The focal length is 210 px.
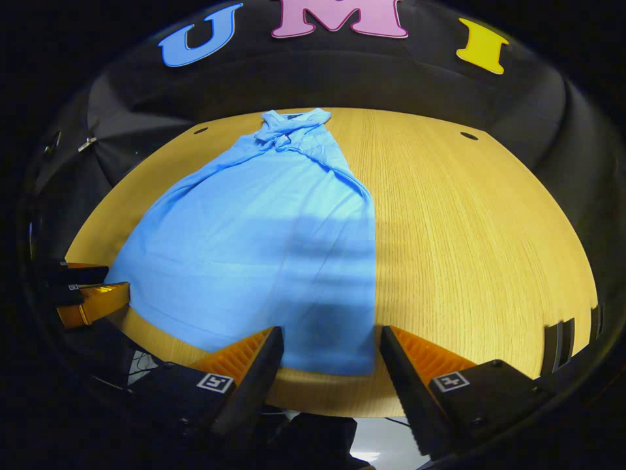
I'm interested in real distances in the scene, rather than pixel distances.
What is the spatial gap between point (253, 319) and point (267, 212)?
12.6cm

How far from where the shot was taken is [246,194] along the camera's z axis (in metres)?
0.247

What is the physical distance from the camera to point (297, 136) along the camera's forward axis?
33.8cm

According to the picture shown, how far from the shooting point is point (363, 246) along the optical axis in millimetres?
177

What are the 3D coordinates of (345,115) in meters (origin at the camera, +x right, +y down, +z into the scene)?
(0.079, -0.355, 0.460)

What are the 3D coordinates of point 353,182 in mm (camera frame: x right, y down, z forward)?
(46, -68, 229)

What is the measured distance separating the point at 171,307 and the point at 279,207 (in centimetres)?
16.4

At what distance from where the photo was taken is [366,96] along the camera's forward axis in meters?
0.473

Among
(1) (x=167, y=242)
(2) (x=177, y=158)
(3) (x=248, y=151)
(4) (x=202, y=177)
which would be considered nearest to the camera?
(1) (x=167, y=242)

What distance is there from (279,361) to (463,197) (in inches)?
11.10

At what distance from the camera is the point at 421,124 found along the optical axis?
1.365 ft

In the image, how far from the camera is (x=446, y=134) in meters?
0.372

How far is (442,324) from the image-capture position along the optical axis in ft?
0.398

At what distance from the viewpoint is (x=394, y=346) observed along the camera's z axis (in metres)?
0.100

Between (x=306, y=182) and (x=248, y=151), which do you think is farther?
(x=248, y=151)

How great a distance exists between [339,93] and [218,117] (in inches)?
17.58

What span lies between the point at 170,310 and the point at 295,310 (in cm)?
12.2

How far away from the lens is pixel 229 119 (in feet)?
1.878

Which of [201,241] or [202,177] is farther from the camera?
[202,177]

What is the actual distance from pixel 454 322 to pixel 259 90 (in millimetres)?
752

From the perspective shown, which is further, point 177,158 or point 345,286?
point 177,158

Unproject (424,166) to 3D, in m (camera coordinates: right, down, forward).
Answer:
(0.163, -0.117, 0.264)

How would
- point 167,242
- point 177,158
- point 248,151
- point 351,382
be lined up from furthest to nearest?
point 177,158 → point 248,151 → point 167,242 → point 351,382
